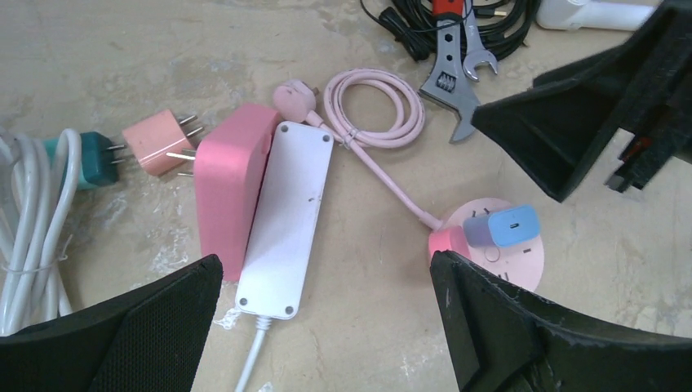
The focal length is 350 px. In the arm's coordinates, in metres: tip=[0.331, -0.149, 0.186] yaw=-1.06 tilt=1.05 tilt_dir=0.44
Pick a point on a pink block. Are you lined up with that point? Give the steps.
Pink block: at (232, 155)
Going straight down, the gripper lands at: (316, 264)
Error right in the picture ≈ -0.054 m
Error up in the picture ≈ 0.059 m
Picture right, in the arm's axes = (cos(yaw), sin(yaw)) = (cos(-1.06), sin(-1.06)) = (0.489, -0.872)
Picture up, in the arm's axes = (-sin(yaw), cos(yaw)) = (0.872, 0.489)
Move = error right · picture right + error up · picture up = -0.054 · (0.489, -0.872) + 0.059 · (0.872, 0.489) = (0.025, 0.076) m
Target = tip + move = (0.331, -0.149) + (0.025, 0.076) = (0.356, -0.073) m
Distance to move = √(0.025² + 0.076²) = 0.080 m
Lined up (within 0.02 m)? 0.080 ≥ 0.02, so no
